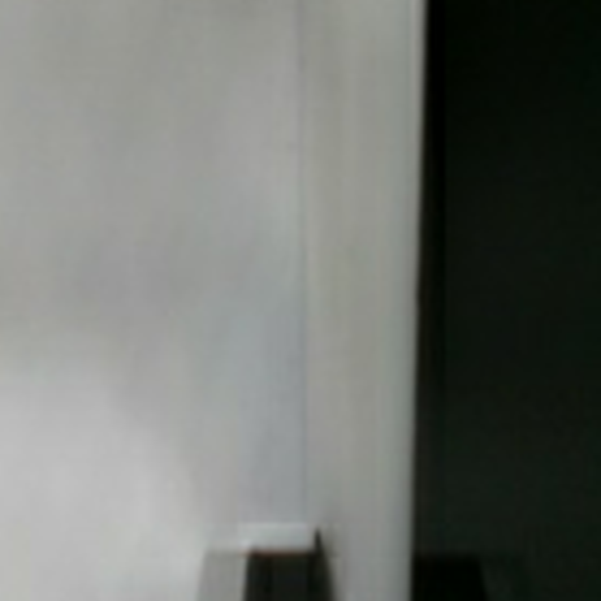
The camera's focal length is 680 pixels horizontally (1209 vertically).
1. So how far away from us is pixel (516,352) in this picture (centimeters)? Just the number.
10.2
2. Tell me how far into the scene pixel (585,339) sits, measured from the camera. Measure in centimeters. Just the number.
10.4
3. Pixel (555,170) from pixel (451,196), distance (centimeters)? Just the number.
1.5
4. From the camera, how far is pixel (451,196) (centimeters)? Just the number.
9.7
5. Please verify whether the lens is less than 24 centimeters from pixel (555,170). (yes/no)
yes
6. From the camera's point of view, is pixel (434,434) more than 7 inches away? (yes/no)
no
